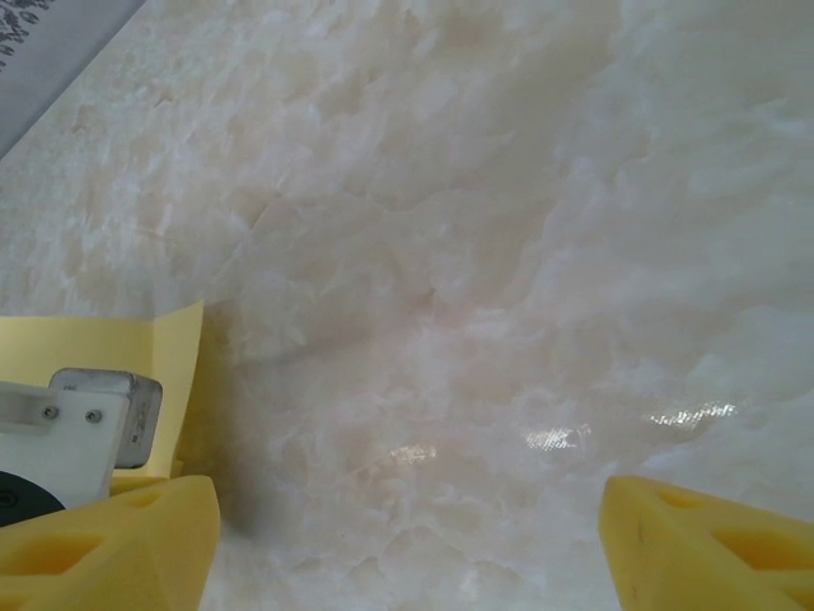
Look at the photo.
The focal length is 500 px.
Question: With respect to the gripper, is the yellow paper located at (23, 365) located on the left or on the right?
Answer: Left.

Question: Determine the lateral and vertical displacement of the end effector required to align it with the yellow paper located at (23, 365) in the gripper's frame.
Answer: Left 22 centimeters, down 8 centimeters.

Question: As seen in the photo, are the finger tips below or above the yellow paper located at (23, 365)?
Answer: Below.

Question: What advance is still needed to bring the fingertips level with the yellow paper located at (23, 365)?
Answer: About 18 centimeters.

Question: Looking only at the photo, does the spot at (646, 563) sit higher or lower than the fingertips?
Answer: Lower.

